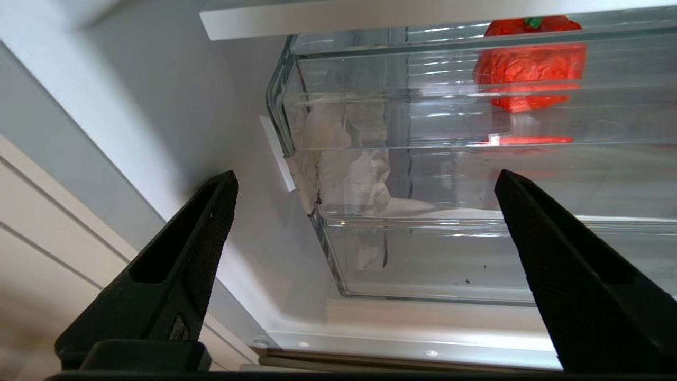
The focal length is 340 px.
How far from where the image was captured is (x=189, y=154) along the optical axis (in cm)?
11.6

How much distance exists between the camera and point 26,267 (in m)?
0.227

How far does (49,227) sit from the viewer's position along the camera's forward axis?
187 mm

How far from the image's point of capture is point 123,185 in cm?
10.9

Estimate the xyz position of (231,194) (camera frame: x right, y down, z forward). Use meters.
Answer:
(-0.037, 0.002, 0.120)

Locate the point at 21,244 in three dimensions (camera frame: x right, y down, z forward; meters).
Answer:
(-0.189, 0.033, 0.204)

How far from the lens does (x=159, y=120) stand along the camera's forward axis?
0.339ft

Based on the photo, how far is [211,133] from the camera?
12.3 cm

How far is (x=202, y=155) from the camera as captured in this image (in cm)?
12.1

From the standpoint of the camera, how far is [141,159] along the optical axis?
0.106 meters

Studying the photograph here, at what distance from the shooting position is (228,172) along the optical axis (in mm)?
122

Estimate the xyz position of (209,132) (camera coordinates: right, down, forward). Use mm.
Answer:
(-46, -20, 122)
